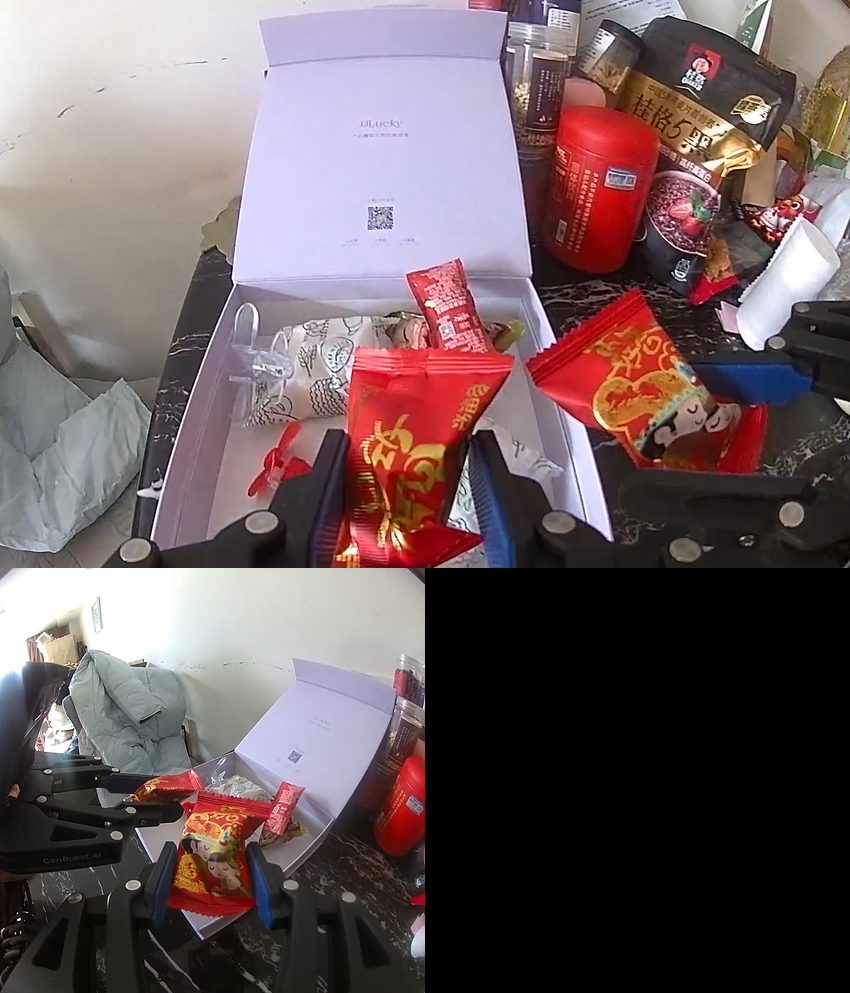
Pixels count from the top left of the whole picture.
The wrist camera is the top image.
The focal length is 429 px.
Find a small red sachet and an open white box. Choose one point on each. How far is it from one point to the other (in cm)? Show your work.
Small red sachet: at (449, 305), depth ~ 27.0 cm
Open white box: at (574, 438), depth ~ 22.3 cm
Difference in the image plane ~ 10.2 cm
Depth difference = 27.0 - 22.3 = 4.7 cm
Total distance = sqrt(difference in the image plane**2 + depth difference**2) = sqrt(10.2**2 + 4.7**2) = 11.2 cm
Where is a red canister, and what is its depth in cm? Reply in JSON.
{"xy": [602, 187], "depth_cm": 34.0}
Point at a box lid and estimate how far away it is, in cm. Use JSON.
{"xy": [382, 159], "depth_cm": 32.2}
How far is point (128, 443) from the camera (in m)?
0.51
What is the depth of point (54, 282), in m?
0.54
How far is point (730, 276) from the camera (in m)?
0.35
